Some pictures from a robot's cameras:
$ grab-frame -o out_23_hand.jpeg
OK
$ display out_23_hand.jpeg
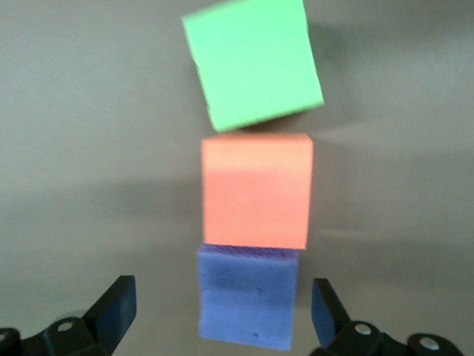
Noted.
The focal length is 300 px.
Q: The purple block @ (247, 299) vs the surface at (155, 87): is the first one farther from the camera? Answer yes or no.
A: no
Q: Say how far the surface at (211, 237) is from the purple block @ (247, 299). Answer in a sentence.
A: They're about 4.3 centimetres apart.
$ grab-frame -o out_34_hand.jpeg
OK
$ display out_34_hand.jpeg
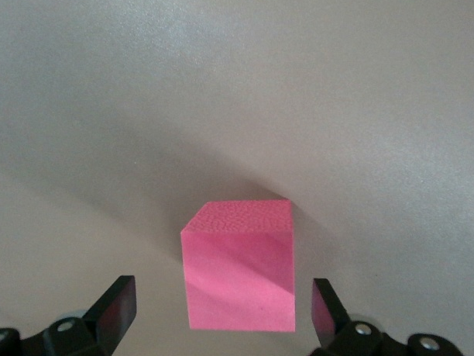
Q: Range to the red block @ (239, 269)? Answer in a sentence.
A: It's roughly 15.9 centimetres from the lens.
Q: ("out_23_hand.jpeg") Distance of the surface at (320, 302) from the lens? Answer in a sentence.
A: It's roughly 13.4 centimetres from the lens.
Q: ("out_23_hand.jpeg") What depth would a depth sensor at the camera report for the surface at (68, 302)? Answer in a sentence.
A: That's 27.2 centimetres.
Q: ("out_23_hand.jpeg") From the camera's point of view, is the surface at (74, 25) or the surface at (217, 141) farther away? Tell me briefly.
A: The surface at (74, 25), I'd say.
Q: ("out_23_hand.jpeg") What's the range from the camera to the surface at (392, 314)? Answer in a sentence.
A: The surface at (392, 314) sits about 22.8 centimetres away.
